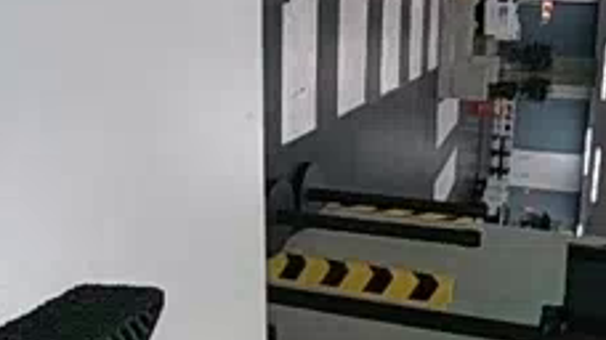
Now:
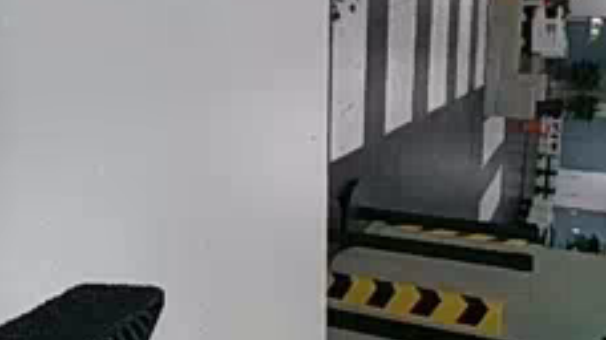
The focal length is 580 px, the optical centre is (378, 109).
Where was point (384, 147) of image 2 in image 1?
[338, 129]
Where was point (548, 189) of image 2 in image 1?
[503, 169]
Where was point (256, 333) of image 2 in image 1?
[194, 303]
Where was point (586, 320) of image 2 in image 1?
[527, 290]
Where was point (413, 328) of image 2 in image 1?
[367, 304]
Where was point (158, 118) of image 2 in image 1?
[87, 97]
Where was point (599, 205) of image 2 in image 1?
[551, 184]
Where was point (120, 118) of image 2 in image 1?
[49, 97]
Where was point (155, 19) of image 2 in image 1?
[82, 3]
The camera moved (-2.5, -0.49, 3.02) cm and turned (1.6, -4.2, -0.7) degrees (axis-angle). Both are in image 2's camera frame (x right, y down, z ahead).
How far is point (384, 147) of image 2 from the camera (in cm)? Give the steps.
Same point in image 1: (338, 129)
Lens distortion: small
With the camera's turn undone = (338, 129) rotated by (-1.6, 4.2, 0.7) degrees = (380, 145)
Shift in x = 380 - 384 = -4 px, too small to triangulate
Estimated depth ≈ 323.1 cm
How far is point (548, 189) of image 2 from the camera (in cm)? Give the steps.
Same point in image 1: (503, 169)
Lens distortion: small
With the camera's turn undone = (503, 169) rotated by (-1.6, 4.2, 0.7) degrees = (548, 189)
Shift in x = 548 - 548 = 0 px, too small to triangulate
Estimated depth ≈ 1202.3 cm
